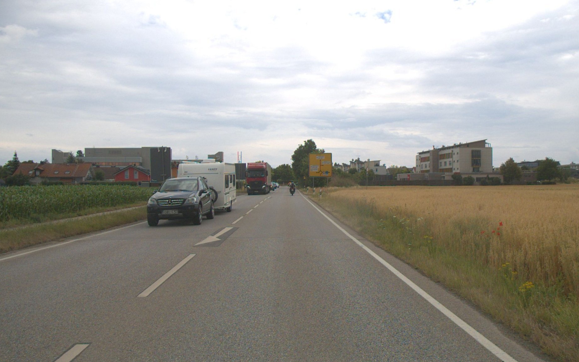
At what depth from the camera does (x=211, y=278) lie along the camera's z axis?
313 inches

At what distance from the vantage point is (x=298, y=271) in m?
8.63

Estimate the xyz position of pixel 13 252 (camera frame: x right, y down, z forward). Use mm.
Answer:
(-6302, 1551, 11576)

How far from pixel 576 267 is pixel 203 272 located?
18.1ft

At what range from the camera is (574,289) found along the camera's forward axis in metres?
6.57

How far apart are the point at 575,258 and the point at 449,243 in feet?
13.6

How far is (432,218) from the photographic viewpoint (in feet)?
44.7

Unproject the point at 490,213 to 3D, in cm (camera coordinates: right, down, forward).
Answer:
(477, 73, 1187)

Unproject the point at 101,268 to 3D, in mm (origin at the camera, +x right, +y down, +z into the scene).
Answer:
(-3355, 1482, 9022)

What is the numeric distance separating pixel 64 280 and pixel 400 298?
5.14 meters

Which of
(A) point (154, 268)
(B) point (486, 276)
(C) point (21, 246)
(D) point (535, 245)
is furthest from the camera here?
(C) point (21, 246)

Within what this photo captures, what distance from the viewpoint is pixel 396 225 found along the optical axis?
15.1m

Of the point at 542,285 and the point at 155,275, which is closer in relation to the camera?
the point at 542,285

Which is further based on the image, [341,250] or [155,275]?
[341,250]

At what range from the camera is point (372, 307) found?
6218 millimetres

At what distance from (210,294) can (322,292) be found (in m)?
1.52

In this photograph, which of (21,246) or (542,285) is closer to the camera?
(542,285)

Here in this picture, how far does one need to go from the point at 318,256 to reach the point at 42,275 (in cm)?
508

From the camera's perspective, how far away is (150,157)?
30340 millimetres

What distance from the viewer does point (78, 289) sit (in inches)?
287

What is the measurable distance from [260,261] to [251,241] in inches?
120

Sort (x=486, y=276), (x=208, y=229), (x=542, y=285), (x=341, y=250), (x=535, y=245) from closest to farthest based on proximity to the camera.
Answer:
(x=542, y=285) < (x=486, y=276) < (x=535, y=245) < (x=341, y=250) < (x=208, y=229)

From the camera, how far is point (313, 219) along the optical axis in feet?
68.5
